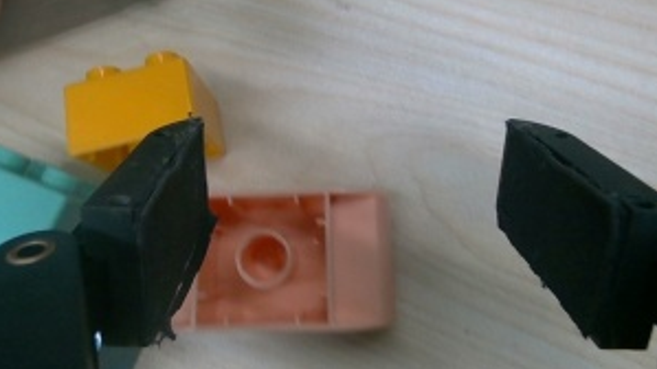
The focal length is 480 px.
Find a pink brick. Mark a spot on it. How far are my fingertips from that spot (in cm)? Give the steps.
Where the fingertips would meet: at (349, 146), depth ≈ 11.2 cm
Pink brick: at (297, 260), depth ≈ 11.8 cm
Ahead = object depth - fingertip depth = 11.8 - 11.2 = 0.6 cm
Right of the fingertips ≈ -1.2 cm
Down from the fingertips ≈ 2.9 cm
Total distance = sqrt(ahead^2 + right^2 + down^2) = sqrt(0.6^2 + (-1.2)^2 + 2.9^2) = 3.2 cm
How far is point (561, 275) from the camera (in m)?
0.078
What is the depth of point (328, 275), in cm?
11.3
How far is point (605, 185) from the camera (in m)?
0.070
